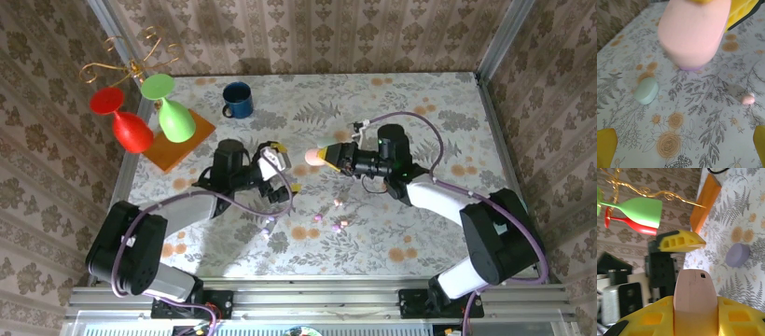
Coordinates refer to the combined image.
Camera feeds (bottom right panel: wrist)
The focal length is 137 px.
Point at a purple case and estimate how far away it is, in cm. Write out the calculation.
Position in the image: (738, 255)
Opposite edges: (734, 267), (740, 243)
Size in pixels = √((740 − 734)² + (267 − 243)²) = 25 px
Actual size ≈ 5.3 cm
Distance = focal length × actual size ÷ size in pixels = 137 × 5.3 ÷ 25 = 29.0 cm
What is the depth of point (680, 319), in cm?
6.8
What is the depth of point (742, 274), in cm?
29.7
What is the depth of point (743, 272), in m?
0.295
